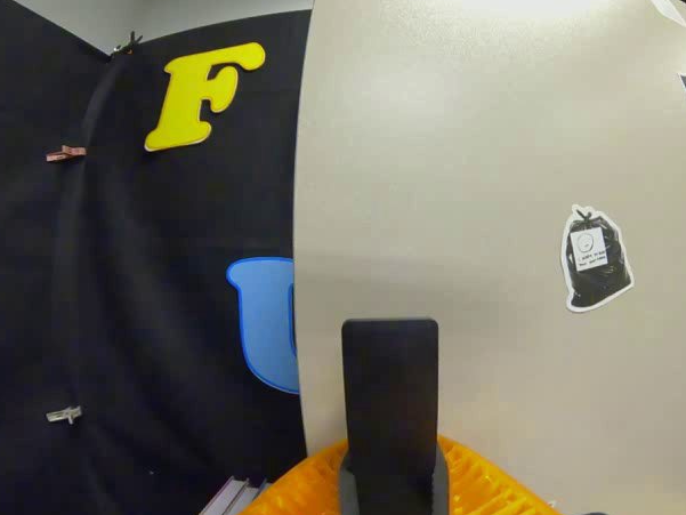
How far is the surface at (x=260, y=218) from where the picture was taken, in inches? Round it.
Its depth is about 26 inches.
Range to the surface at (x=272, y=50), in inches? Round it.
Depth: 27 inches.
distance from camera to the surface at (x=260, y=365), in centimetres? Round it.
Close to 65 centimetres.
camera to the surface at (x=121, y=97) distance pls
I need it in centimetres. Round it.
Depth: 73 centimetres.
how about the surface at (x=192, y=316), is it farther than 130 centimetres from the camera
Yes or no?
No.
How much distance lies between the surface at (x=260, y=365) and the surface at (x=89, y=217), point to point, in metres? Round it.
Somewhere around 0.54 metres.
